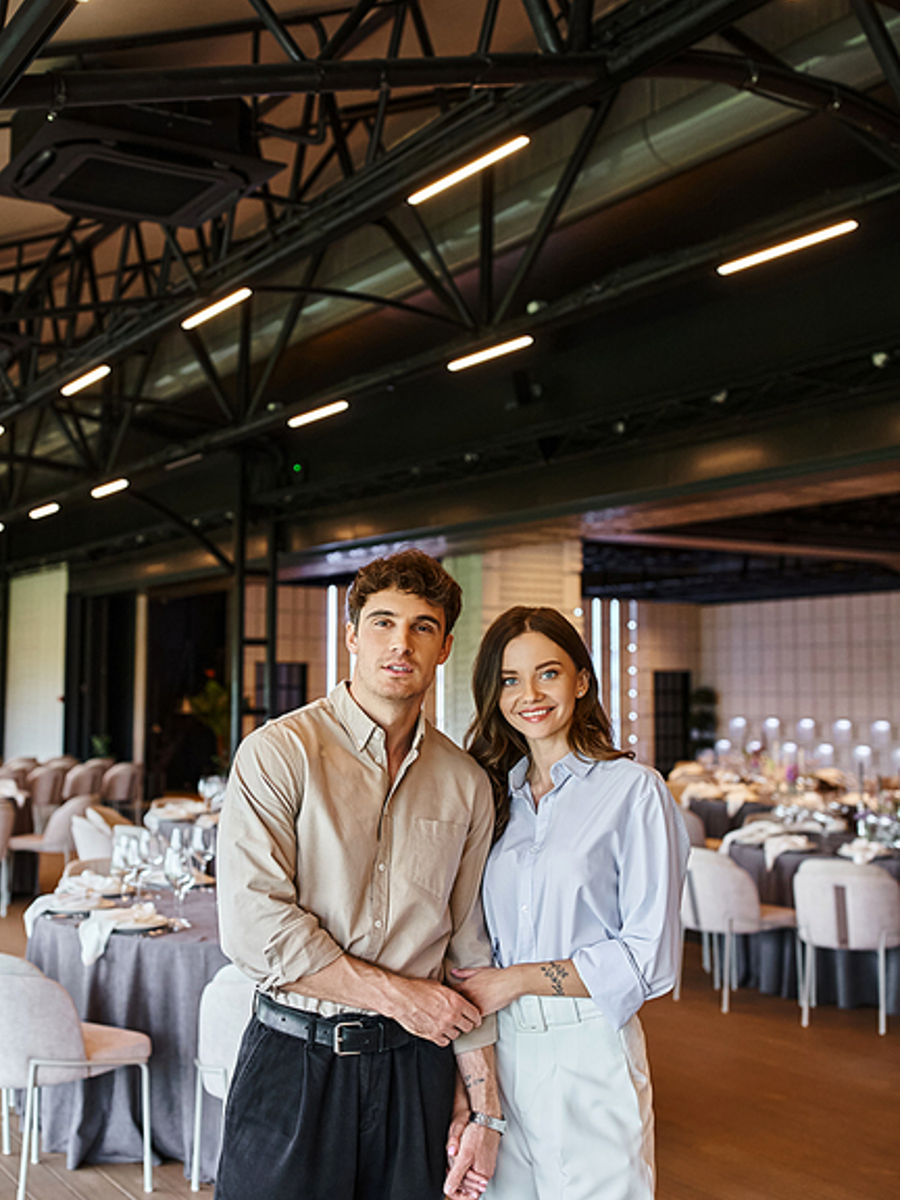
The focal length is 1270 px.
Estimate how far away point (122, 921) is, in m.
4.99
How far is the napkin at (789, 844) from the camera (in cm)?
821.1
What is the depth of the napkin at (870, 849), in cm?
761.3
